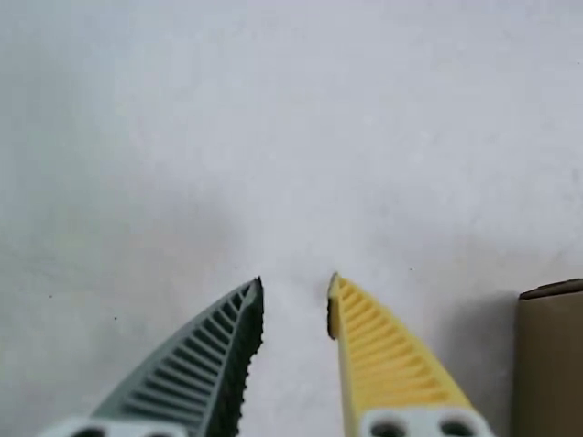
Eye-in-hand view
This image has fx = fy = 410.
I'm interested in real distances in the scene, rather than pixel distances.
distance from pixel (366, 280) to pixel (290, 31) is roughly 137 mm
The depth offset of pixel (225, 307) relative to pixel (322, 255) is -79 mm.
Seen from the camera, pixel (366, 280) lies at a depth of 194 mm.
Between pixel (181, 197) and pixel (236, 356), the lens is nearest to pixel (236, 356).
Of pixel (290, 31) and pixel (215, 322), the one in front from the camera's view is pixel (215, 322).
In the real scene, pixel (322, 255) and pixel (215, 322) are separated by 94 mm, point to point.
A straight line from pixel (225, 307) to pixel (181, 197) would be 91 mm long.
